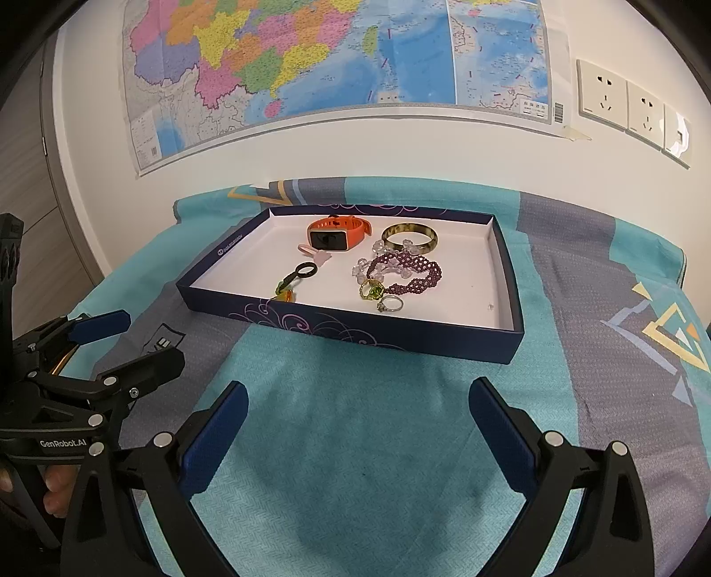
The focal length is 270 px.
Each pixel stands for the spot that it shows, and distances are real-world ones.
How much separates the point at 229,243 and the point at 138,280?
182 mm

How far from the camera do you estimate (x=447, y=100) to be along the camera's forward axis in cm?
26.5

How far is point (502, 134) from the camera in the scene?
26.9 centimetres

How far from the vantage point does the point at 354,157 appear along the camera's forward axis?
363 millimetres

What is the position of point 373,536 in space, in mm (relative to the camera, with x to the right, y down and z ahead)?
(8, 110, 95)

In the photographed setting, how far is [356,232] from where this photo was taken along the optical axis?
0.286 metres

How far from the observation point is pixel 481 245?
27.7cm

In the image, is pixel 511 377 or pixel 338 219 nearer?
pixel 511 377

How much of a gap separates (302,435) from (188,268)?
0.289 metres

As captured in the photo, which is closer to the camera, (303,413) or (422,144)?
(303,413)

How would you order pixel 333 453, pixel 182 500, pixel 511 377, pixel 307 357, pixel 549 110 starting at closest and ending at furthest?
pixel 182 500, pixel 333 453, pixel 511 377, pixel 307 357, pixel 549 110

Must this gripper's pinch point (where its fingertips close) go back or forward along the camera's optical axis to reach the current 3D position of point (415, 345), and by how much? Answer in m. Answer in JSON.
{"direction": "forward", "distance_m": 0.046}

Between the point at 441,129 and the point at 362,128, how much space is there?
0.370 ft

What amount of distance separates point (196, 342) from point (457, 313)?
221mm

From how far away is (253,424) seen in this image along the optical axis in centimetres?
14.9

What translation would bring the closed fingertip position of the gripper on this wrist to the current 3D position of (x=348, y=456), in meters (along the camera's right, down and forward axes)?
(-0.006, 0.044, 0.002)

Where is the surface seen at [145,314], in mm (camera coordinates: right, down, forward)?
(-245, 9, 246)

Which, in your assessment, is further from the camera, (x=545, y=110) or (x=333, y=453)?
(x=545, y=110)

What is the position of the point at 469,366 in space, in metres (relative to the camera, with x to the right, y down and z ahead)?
(0.074, 0.039, 0.166)

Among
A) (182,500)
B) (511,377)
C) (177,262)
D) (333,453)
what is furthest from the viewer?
(177,262)

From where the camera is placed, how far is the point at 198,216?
492 millimetres

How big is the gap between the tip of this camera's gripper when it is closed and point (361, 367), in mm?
48

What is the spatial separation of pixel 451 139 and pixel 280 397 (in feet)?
1.186

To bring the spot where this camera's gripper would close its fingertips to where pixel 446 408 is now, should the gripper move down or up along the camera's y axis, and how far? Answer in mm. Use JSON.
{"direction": "down", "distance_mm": 23}

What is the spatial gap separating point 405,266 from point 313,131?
0.281 metres

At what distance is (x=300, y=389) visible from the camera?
168 millimetres

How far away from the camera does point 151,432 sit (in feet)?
0.460
